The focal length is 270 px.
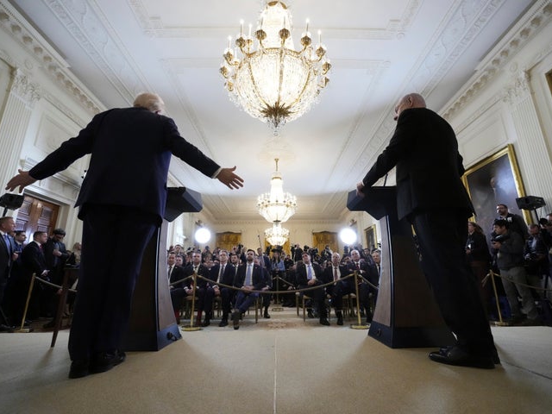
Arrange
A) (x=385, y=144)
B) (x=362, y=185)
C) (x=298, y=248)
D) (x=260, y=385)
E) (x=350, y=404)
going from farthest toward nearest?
(x=298, y=248) > (x=385, y=144) > (x=362, y=185) > (x=260, y=385) > (x=350, y=404)

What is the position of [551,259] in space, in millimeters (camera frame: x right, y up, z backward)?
(3547, -672, -3390)

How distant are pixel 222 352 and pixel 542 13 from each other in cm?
603

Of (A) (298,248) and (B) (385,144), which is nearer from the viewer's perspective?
(B) (385,144)

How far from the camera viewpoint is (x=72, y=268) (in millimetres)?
2085

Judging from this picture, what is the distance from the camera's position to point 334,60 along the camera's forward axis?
5018 millimetres

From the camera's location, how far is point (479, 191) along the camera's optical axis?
5322mm

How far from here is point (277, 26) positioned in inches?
151

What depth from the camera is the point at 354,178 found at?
10100 millimetres

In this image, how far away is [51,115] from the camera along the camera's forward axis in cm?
514

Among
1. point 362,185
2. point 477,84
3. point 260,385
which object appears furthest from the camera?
point 477,84

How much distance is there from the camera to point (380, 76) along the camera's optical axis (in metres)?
5.35

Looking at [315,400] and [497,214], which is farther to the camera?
[497,214]

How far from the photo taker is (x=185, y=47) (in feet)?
15.7

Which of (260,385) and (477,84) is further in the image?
(477,84)

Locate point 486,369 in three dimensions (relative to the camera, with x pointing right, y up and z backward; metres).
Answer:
(0.93, -0.72, -1.17)

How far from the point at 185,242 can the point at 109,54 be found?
26.3 ft

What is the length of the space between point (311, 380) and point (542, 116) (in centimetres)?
549

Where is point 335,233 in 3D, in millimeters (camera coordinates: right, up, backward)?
(3719, -1632, -16517)

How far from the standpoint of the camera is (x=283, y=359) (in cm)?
136

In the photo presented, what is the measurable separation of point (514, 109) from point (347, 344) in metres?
5.31

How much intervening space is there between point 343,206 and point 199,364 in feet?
44.0

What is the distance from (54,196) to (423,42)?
7421mm
